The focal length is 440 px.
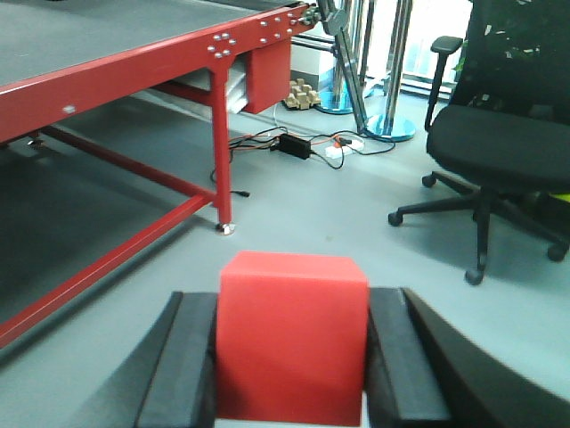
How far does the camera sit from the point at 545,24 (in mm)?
1540

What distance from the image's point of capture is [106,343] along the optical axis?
123.7 centimetres

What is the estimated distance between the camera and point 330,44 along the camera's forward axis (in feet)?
6.513

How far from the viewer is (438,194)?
1975 millimetres

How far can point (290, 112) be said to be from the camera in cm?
274.7

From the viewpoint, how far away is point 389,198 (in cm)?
193.8

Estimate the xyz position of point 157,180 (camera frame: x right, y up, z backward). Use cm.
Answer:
(-50.8, 7.6, -176.1)

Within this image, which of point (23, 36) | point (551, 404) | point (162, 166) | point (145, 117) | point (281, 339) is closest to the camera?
point (551, 404)

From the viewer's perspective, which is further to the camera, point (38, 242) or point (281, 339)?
point (38, 242)

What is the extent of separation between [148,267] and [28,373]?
0.463 meters

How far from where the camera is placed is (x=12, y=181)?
193.5 centimetres

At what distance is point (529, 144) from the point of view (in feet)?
4.682

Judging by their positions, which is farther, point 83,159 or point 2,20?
point 83,159

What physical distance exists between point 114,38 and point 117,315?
79.3cm

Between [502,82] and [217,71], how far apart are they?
1080 millimetres

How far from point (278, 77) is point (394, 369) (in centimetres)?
163.6

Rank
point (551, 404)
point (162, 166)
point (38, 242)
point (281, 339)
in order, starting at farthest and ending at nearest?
point (162, 166), point (38, 242), point (281, 339), point (551, 404)

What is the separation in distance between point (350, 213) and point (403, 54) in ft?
3.154

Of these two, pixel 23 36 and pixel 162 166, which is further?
pixel 162 166

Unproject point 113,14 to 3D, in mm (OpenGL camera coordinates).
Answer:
(-553, 598, -1436)

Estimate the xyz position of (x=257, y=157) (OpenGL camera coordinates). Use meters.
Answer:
(-0.136, 0.214, -2.223)

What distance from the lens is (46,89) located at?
0.884m

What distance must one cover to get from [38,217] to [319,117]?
1.616 m
